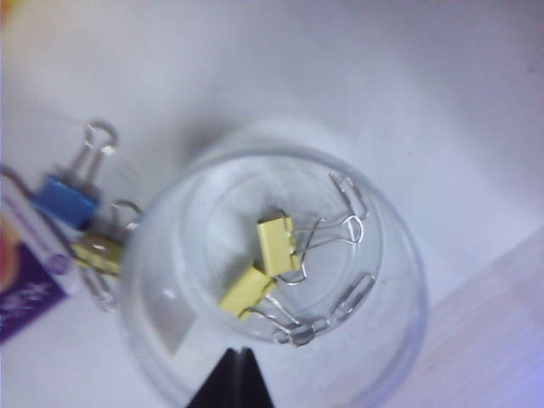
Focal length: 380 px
Assuming camera axes x right, y forward, z up, what's the position vector of the blue clip with respect to the gripper fingertips, in millimetres?
Answer: -87, 85, 42
What is the vector from the point where the gripper's fingertips close together to the purple card? Camera axes: x right, y forward, z up. Unit: millimetres.
Answer: -115, 95, 1
